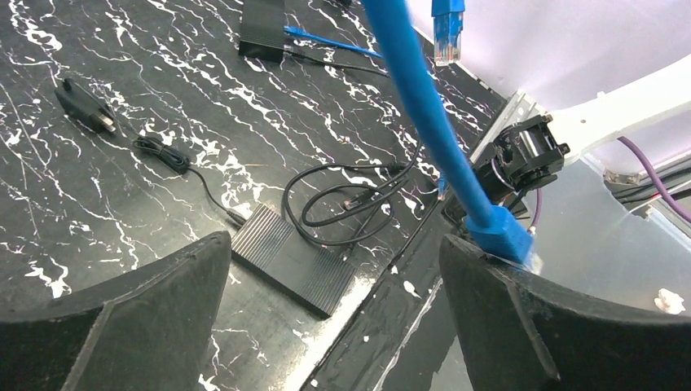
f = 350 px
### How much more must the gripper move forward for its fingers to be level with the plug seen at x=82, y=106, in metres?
0.247

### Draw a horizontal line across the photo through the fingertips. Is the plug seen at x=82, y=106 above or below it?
above

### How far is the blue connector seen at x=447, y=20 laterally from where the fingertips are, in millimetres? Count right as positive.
51

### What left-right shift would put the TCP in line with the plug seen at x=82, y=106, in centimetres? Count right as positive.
-28.5

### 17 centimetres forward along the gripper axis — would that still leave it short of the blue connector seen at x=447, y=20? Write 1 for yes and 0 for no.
0

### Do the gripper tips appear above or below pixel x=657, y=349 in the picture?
above

